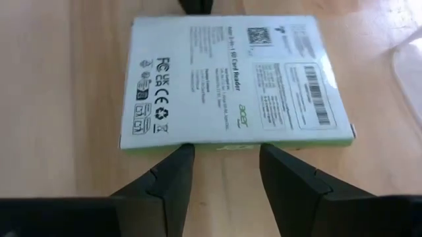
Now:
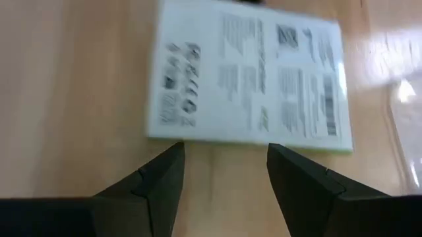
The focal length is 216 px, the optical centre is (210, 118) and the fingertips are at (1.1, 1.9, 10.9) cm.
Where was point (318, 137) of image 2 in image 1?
[309, 128]
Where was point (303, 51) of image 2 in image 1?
[278, 46]
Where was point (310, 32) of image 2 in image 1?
[283, 28]
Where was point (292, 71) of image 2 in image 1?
[268, 65]
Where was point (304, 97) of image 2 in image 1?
[285, 88]
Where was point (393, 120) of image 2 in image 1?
[402, 89]
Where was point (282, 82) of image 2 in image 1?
[258, 77]
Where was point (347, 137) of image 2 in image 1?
[343, 124]
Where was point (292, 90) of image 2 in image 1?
[270, 83]
